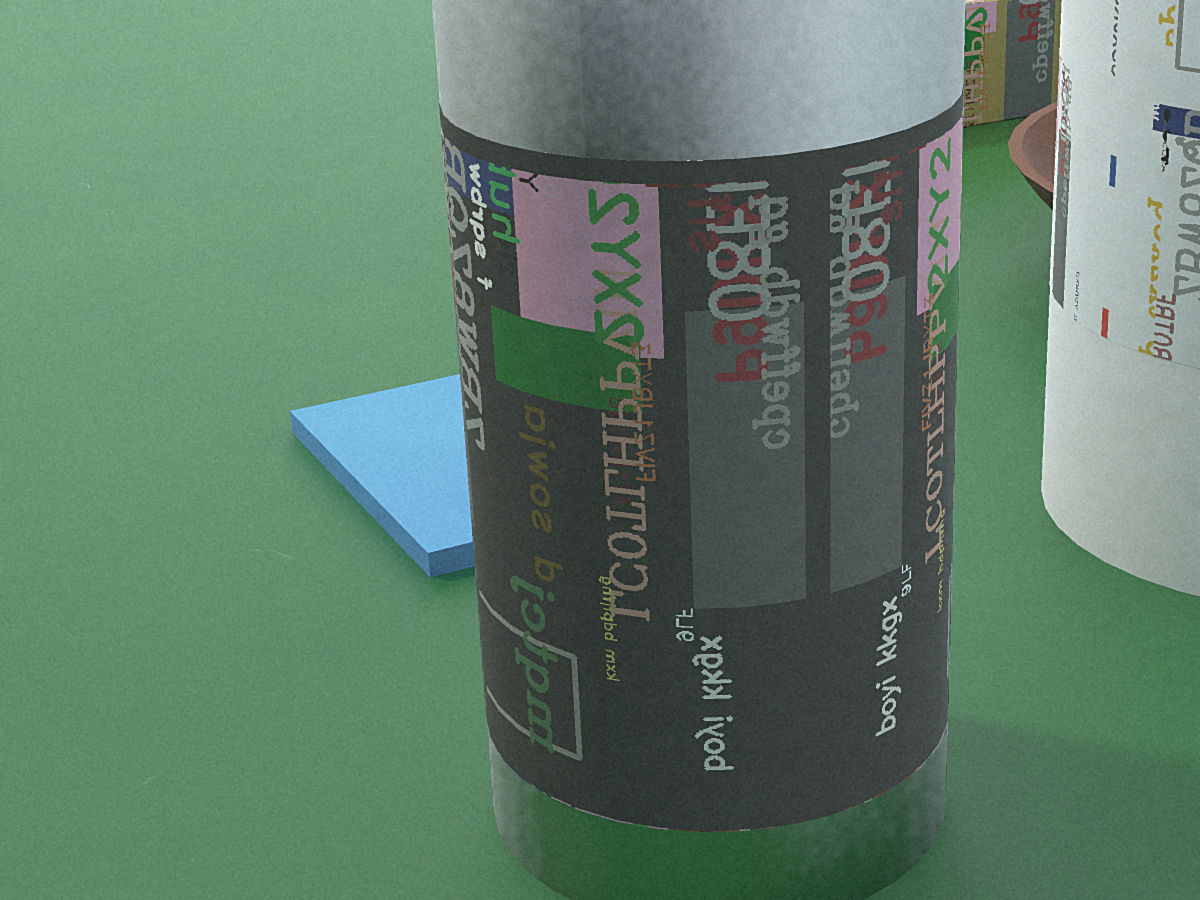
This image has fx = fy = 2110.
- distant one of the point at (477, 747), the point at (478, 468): The point at (477, 747)
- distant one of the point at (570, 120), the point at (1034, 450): The point at (1034, 450)
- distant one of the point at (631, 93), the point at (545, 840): The point at (545, 840)
